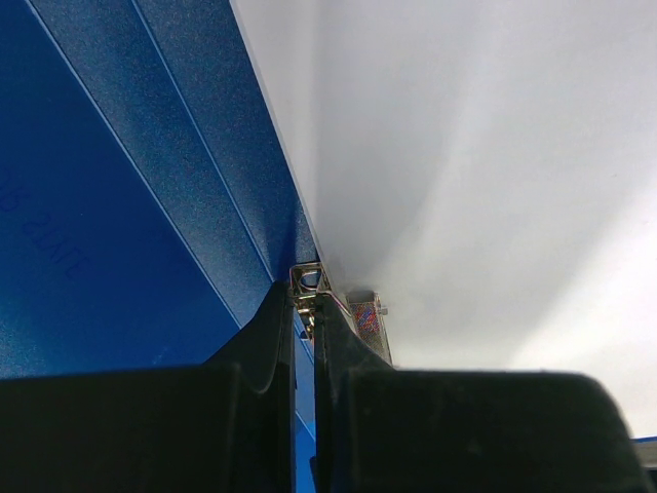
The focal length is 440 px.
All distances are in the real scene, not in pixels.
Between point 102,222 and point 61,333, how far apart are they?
37 millimetres

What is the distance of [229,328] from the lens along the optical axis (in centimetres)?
15.0

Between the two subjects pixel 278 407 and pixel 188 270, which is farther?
pixel 188 270

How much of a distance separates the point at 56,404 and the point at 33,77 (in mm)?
88

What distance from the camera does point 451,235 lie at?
13.7 cm

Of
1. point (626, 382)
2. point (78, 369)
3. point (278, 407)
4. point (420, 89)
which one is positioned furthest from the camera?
point (626, 382)

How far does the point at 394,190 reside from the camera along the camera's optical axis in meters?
0.123

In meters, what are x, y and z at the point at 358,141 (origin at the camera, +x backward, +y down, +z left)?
(-0.111, -0.026, -0.008)

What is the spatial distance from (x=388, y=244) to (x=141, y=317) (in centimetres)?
7.9

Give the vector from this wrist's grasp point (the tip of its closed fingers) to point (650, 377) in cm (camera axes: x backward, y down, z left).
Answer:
(-6.8, 4.6, -16.2)

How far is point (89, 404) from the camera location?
0.106 ft

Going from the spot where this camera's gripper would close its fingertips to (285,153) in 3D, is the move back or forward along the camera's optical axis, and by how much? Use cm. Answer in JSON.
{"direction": "back", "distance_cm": 3.6}

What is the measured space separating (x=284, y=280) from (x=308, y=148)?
0.047m

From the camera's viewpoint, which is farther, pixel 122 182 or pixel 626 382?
pixel 626 382

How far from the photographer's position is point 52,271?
115 mm

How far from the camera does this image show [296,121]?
107 mm

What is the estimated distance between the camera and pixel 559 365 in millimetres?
202

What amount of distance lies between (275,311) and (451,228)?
58mm

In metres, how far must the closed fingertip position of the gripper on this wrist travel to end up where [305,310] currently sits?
0.006

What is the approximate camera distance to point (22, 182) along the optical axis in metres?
0.102

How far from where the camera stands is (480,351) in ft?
0.626

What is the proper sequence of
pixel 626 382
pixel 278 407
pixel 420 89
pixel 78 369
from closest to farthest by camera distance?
pixel 278 407
pixel 420 89
pixel 78 369
pixel 626 382

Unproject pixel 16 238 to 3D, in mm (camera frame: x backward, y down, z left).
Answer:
(-108, -2, 77)

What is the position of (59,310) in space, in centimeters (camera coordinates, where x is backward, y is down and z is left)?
(-12.1, 1.8, 7.5)

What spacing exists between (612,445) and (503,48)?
8.7cm

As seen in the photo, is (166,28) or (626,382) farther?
(626,382)

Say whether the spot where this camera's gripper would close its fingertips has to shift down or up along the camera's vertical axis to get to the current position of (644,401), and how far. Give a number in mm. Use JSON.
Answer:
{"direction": "down", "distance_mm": 64}
